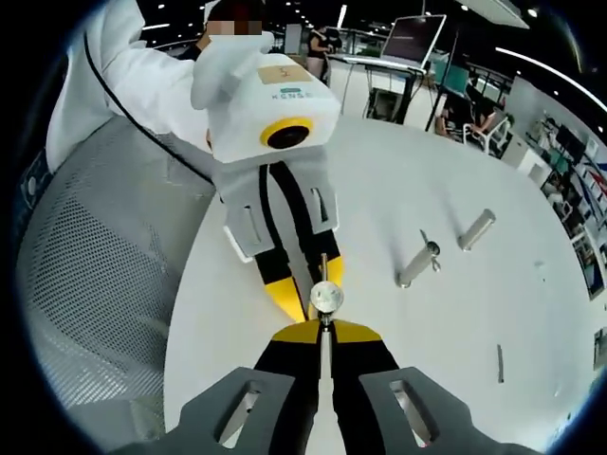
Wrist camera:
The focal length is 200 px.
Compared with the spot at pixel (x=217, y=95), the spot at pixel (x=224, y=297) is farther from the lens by 9.0 cm.
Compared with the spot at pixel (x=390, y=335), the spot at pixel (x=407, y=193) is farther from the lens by 11.9 cm.
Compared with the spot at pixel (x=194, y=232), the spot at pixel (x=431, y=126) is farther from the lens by 135.5 cm.
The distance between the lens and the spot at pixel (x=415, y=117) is 160.9 cm.
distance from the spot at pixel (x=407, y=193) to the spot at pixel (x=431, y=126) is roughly 195.1 cm
